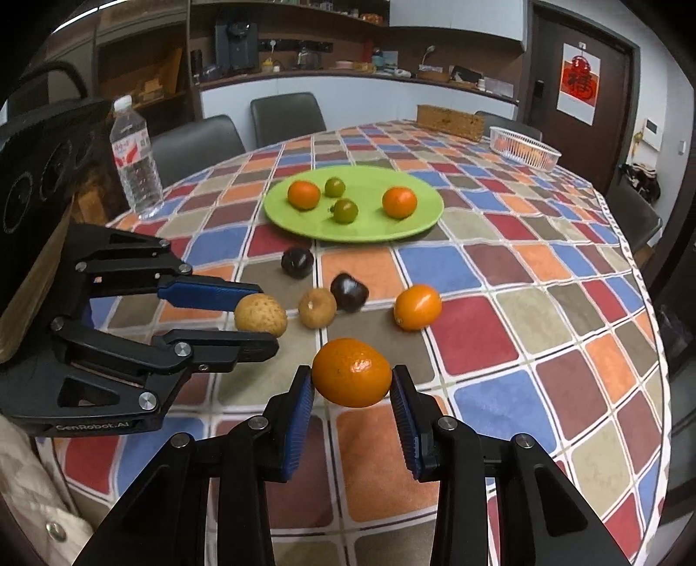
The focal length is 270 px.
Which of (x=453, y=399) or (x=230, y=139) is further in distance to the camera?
(x=230, y=139)

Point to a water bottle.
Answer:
(135, 161)

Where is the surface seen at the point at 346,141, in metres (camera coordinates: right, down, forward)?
(-0.016, -0.405, 0.603)

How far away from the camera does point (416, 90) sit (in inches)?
60.10

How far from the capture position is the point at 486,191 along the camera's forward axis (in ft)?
1.296

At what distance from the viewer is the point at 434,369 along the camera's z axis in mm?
169

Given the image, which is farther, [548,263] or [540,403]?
[548,263]

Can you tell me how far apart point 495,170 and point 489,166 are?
2.2cm

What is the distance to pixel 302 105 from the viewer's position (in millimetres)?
1010

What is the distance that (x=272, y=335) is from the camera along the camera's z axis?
124mm

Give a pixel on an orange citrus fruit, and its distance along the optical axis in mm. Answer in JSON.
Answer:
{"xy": [351, 372], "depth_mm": 104}

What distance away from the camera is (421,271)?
23.8cm

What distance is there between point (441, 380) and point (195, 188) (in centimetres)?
50.4

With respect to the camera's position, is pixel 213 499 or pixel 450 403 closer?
pixel 213 499

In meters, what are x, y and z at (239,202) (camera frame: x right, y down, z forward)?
(-0.163, -0.141, 0.346)

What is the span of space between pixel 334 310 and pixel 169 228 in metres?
0.296

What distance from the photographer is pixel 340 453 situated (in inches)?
5.16

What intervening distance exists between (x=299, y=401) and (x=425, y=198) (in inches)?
11.88

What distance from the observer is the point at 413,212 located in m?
0.292
